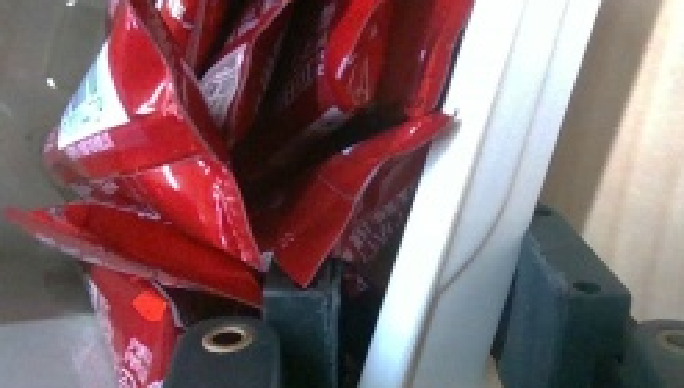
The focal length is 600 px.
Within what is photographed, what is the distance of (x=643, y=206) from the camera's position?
0.385ft

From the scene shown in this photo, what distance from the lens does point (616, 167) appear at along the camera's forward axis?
0.123 m

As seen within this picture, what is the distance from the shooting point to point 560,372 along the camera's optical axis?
2.76 inches

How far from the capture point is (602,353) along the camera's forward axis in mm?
70

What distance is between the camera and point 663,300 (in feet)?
0.364

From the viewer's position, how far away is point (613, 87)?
0.127 metres

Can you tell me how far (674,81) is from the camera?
117 mm

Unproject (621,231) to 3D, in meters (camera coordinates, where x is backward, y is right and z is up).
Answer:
(-0.120, 0.057, -0.008)

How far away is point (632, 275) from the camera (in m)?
0.116

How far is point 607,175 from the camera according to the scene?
124 mm
